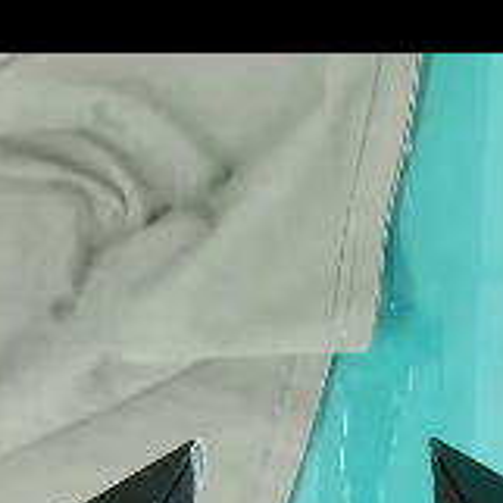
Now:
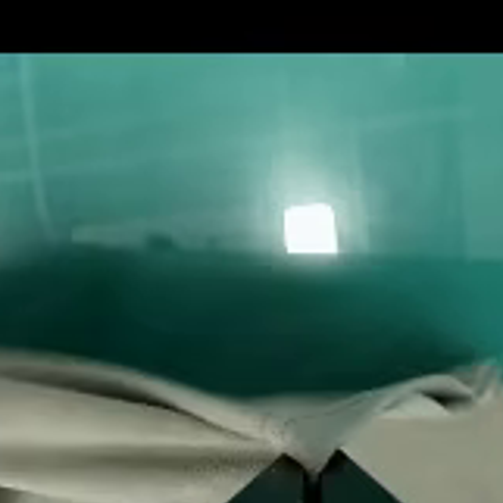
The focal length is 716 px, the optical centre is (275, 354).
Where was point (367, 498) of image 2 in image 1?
on the gripper
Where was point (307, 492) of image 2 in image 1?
on the gripper
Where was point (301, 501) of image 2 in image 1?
on the gripper
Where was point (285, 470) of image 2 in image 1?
on the gripper
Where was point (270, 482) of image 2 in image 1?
on the gripper
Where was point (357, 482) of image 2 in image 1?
on the gripper
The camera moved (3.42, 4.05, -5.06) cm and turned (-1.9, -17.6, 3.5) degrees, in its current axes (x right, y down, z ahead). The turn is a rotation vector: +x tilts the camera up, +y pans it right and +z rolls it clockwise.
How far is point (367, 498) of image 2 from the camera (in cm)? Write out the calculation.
In image 1: it moves with the camera, so can't triangulate
Depth: about 13.5 cm
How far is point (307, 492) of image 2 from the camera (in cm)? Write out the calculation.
In image 1: it moves with the camera, so can't triangulate
Depth: about 13.7 cm
